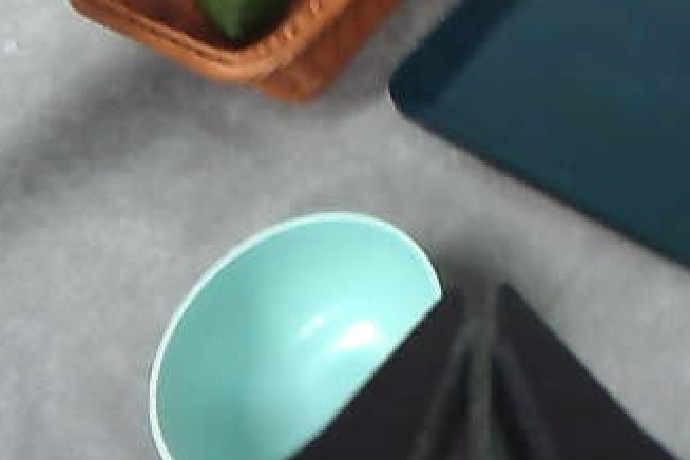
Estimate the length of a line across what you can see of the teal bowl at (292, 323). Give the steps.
Real size ≈ 11.7 cm
Opposite edges: (161, 453), (389, 225)
Size in pixels = √((389 - 161)² + (453 - 225)²) = 322 px
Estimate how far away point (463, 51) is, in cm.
52.0
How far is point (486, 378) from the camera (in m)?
0.395
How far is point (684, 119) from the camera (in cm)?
44.9
